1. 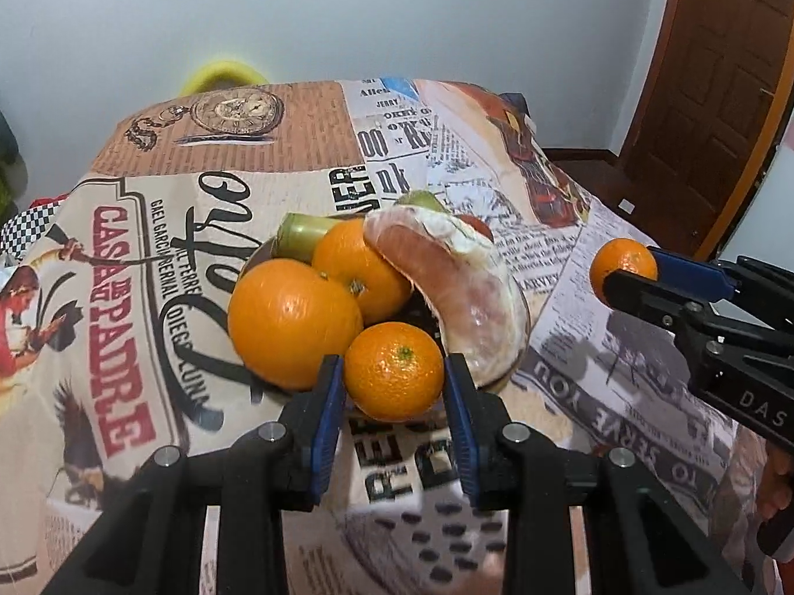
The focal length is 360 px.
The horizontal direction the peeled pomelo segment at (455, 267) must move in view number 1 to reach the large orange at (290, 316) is left.
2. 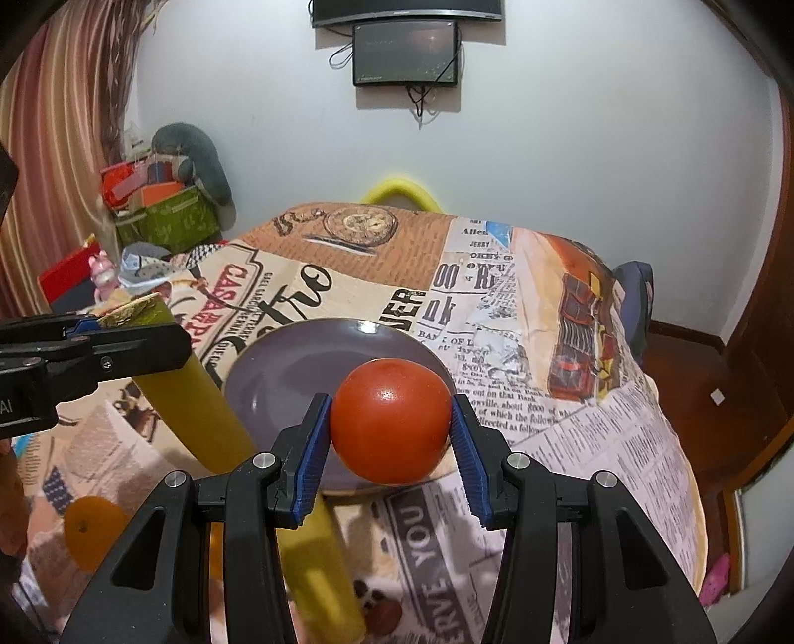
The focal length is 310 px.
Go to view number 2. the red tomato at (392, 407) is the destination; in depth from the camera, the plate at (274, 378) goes closer
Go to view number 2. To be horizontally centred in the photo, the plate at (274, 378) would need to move right.
